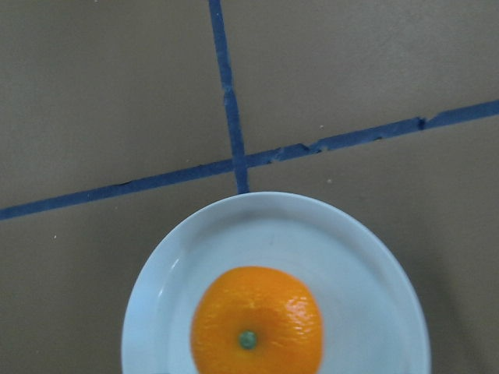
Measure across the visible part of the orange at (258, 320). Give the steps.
True size ≈ 7.6 cm
Opposite edges: (193, 320), (321, 320)
Size in pixels = 321 - 193 = 128 px
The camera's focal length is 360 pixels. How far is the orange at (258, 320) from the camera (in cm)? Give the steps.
Distance = focal length · true size / size in pixels = 360 · 7.6 / 128 = 21.4 cm
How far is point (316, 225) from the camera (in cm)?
23.5
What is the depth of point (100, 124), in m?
0.302
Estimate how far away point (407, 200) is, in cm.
23.3
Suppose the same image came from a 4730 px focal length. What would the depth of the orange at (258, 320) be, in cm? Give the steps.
Distance = focal length · true size / size in pixels = 4730 · 7.6 / 128 = 280.8 cm
